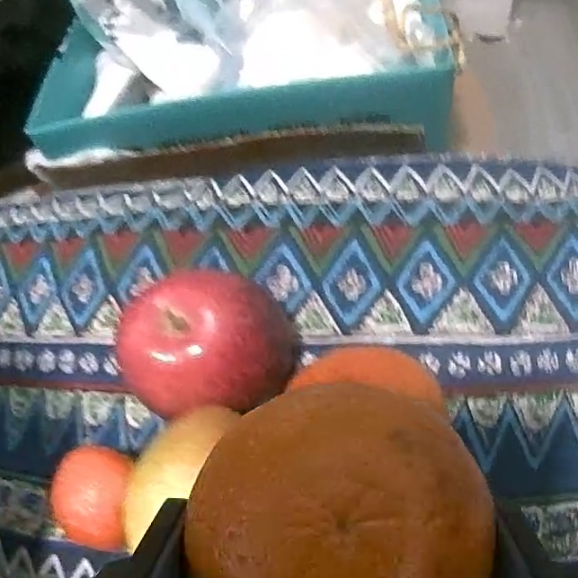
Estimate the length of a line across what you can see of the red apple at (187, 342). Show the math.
Physical size ~ 7.5 cm
Opposite edges: (117, 349), (294, 333)
Size in the image = sqrt((294 - 117)**2 + (349 - 333)**2) = 178 px
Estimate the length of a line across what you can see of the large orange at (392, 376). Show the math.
Physical size ~ 4.8 cm
Opposite edges: (310, 364), (438, 384)
Size in the image = sqrt((438 - 310)**2 + (384 - 364)**2) = 130 px
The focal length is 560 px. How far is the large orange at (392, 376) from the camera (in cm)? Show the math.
Depth = focal length * physical size / size in the image = 560 * 4.8 / 130 = 20.7 cm
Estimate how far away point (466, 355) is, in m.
0.25
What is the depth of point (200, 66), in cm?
40.9
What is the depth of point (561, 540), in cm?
21.2
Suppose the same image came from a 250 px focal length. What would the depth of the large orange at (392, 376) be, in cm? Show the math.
Depth = focal length * physical size / size in the image = 250 * 4.8 / 130 = 9.2 cm
